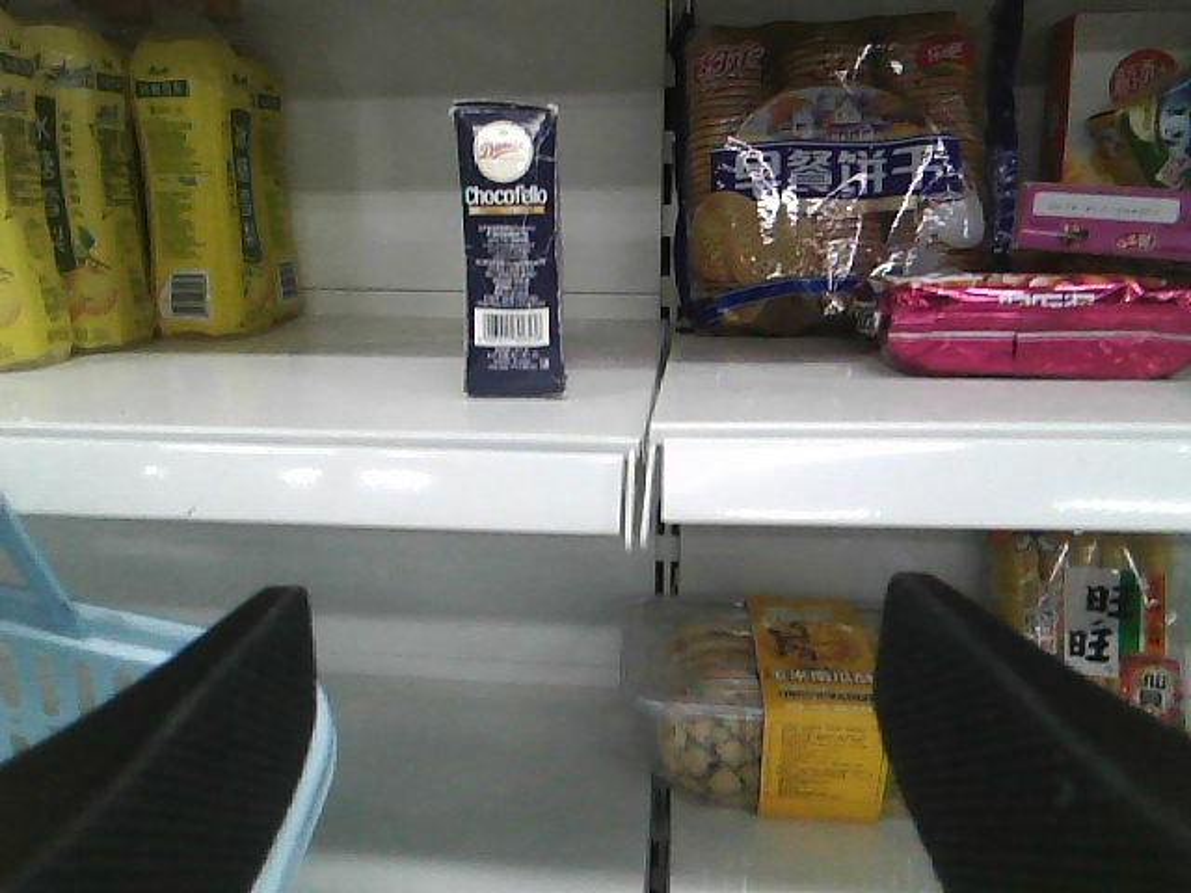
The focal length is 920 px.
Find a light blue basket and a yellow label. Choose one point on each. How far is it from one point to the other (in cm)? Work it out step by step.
Light blue basket: pixel (71, 652), depth: about 38.8 cm
Yellow label: pixel (825, 767), depth: about 55.1 cm
Difference in the image plane: about 37.1 cm
Depth difference = 55.1 - 38.8 = 16.3 cm
Total distance = sqrt(difference in the image plane^2 + depth difference^2) = sqrt(37.1^2 + 16.3^2) = 40.5 cm
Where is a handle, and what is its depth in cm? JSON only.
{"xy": [40, 603], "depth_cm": 37.5}
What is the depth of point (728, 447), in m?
0.308
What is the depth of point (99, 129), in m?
0.497
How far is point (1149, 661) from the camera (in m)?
0.592
